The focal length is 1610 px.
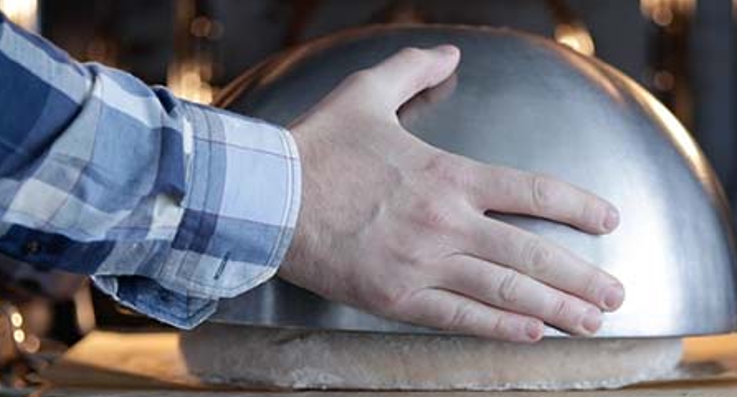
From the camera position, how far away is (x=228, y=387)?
0.95 meters

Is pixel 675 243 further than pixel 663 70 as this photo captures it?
No

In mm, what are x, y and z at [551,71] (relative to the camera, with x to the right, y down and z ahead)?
(106, -73, 933)

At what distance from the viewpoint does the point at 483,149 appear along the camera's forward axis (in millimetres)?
874

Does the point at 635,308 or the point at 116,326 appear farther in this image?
the point at 116,326

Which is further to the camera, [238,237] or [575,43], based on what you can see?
[575,43]

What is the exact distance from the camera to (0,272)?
1.29 meters

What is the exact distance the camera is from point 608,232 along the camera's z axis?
88 cm

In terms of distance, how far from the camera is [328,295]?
0.84 metres

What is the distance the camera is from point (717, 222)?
957 millimetres

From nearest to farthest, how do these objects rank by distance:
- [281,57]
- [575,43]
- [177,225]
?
[177,225] → [281,57] → [575,43]

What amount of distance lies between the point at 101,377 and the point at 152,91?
9.7 inches

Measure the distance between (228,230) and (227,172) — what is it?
1.2 inches

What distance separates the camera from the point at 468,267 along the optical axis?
0.83 m

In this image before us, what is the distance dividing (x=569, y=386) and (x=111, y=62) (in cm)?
69

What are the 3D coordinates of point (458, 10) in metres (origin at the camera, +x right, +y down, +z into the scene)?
(0.08, -0.17, 1.44)

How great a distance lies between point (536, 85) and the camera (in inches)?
36.1

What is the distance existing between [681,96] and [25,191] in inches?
32.5

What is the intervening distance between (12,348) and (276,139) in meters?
0.43

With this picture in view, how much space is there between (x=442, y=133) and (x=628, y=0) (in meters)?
0.62

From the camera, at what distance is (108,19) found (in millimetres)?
1450

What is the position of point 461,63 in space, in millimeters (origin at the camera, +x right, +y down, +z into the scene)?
(54, -77, 926)

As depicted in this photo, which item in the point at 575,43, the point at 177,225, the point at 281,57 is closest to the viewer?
the point at 177,225
